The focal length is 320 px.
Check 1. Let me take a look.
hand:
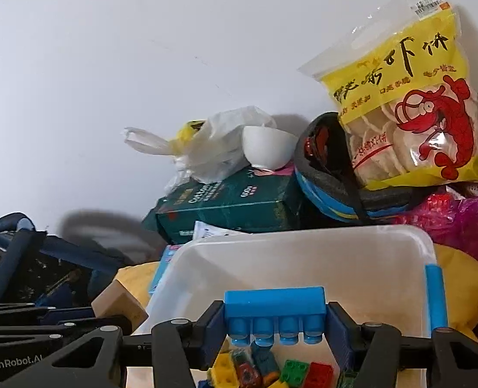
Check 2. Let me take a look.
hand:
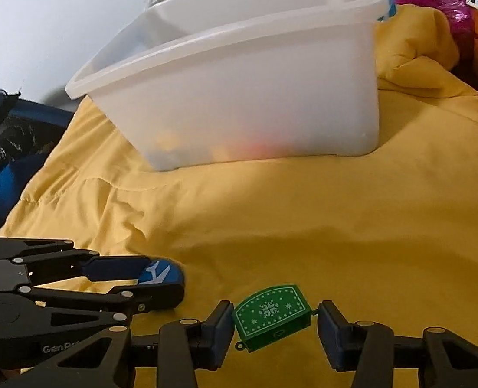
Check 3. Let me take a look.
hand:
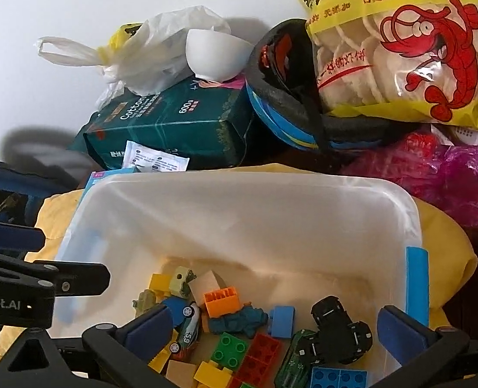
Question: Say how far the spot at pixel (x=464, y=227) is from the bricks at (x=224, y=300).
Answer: 9.7 inches.

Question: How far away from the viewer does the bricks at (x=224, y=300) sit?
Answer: 11.4 inches.

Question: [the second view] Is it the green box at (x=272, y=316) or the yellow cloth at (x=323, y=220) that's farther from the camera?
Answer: The yellow cloth.

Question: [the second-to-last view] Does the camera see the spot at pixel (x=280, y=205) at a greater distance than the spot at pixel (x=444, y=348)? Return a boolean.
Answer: True

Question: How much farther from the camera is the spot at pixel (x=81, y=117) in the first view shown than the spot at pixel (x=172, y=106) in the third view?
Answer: 13.2 inches.

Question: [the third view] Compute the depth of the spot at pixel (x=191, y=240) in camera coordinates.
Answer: 12.4 inches.

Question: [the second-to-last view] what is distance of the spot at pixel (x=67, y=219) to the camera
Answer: 13.2 inches.

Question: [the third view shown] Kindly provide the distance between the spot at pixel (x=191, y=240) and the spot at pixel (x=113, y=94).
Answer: 12.2 inches.

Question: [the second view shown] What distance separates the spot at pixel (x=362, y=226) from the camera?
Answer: 7.9 inches.

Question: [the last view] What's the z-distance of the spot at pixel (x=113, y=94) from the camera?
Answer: 18.9 inches.

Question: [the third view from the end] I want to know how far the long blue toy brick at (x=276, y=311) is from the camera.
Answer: 4.5 inches.

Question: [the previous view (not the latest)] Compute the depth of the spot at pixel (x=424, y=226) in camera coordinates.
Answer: 7.1 inches.

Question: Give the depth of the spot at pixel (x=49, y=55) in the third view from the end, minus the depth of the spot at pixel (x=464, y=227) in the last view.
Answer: 16.6 inches.

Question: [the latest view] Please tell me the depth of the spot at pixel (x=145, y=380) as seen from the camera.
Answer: 2.4 inches.

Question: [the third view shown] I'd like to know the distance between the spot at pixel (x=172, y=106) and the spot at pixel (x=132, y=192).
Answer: 8.0 inches.

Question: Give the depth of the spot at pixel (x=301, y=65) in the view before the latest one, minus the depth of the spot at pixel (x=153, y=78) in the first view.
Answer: -18.0 inches.

